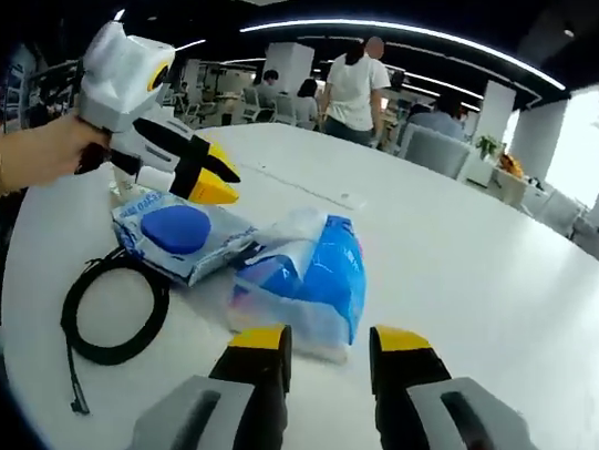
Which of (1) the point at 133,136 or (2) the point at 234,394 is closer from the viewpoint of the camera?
(2) the point at 234,394

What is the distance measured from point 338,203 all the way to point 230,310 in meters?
0.282

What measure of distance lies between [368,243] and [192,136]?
25.4 centimetres

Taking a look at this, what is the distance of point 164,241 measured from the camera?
230 mm

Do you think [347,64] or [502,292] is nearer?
[502,292]

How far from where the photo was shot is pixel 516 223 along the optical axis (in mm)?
493

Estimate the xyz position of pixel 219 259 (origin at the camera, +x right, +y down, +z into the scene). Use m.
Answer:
(-0.077, 0.033, 0.214)

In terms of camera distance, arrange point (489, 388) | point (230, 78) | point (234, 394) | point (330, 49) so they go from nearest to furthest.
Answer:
point (234, 394) < point (489, 388) < point (330, 49) < point (230, 78)

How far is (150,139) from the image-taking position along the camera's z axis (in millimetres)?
175

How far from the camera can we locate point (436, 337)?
0.179m

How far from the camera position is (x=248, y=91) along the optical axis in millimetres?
3056

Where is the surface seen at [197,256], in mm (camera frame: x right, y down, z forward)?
(-105, 32, 222)

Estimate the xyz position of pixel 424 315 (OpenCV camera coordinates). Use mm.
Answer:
(127, 95, 204)

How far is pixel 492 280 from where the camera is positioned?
0.834 ft

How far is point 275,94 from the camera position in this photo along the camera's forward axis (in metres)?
2.857

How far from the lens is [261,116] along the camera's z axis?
120.48 inches

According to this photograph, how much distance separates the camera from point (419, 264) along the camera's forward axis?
279 millimetres

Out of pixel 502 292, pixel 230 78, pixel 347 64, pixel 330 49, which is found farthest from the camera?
pixel 230 78

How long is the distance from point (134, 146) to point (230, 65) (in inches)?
230.18

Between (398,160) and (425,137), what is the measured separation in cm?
40.8

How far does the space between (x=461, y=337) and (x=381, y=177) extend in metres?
0.474

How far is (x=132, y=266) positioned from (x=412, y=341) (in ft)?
0.873

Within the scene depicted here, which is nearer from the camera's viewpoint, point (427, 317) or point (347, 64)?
point (427, 317)
